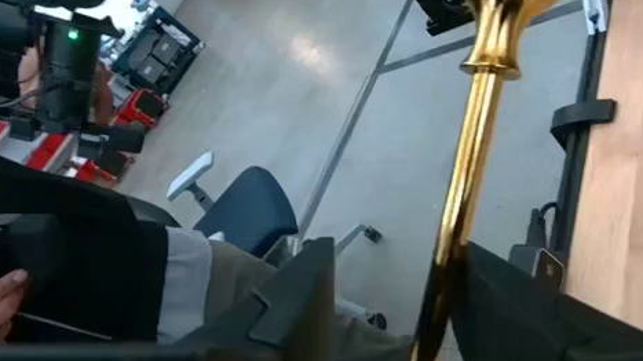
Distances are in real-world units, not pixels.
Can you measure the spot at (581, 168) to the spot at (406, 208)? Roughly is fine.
About 1.4 meters

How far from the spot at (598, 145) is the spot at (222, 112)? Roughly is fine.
About 4.1 meters

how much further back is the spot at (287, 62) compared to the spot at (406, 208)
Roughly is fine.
About 2.0 meters

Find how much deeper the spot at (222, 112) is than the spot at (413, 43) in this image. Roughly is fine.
About 1.8 meters

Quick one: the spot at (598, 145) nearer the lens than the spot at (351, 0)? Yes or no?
Yes

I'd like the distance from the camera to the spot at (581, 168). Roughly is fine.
About 0.4 meters

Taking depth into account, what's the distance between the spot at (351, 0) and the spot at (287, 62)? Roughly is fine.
About 0.7 meters

